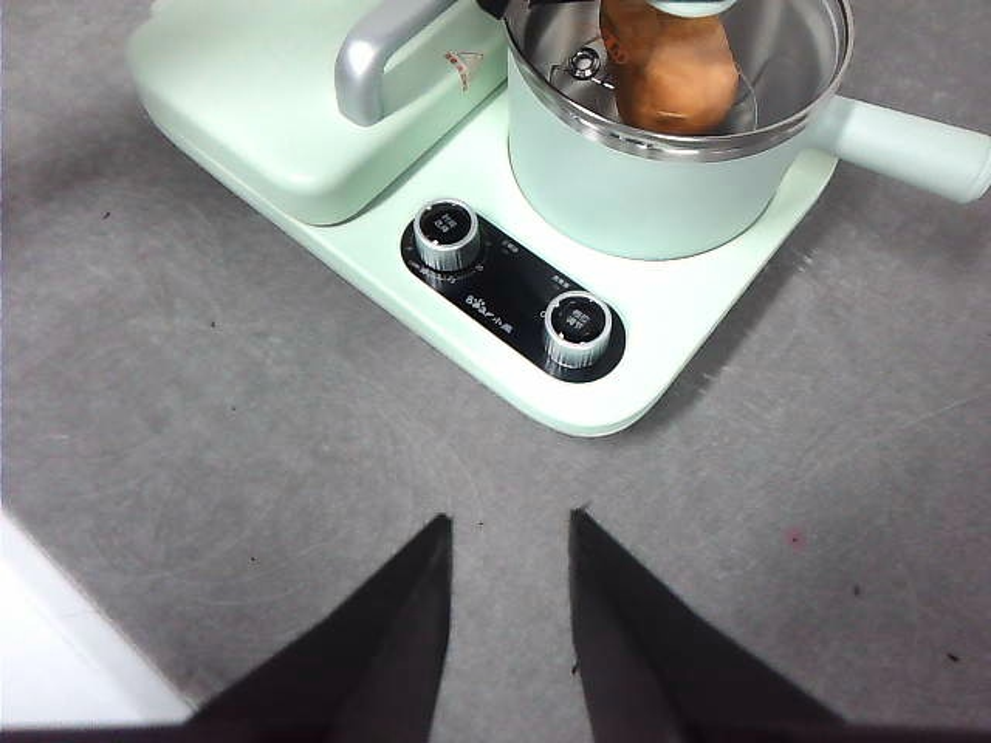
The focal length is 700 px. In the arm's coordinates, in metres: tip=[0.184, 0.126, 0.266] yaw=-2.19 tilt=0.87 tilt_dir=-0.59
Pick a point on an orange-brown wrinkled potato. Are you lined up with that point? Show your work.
Orange-brown wrinkled potato: pixel (672, 62)
Going straight down, the gripper lands at: (523, 671)
Offset right in the picture ≈ 0.070 m
Offset up in the picture ≈ 0.244 m
Picture right, in the arm's axes = (cos(yaw), sin(yaw)) = (cos(-2.19), sin(-2.19)) = (-0.580, -0.814)
Picture up, in the arm's axes = (-sin(yaw), cos(yaw)) = (0.814, -0.580)
Move = offset right × picture right + offset up × picture up = 0.070 × (-0.580, -0.814) + 0.244 × (0.814, -0.580) = (0.158, -0.198) m
Goal = tip + move = (0.184, 0.126) + (0.158, -0.198) = (0.342, -0.072) m
Length of the move = √(0.158² + (-0.198)²) = 0.253 m
Lined up (within 0.02 m)? 0.253 ≥ 0.02, so no
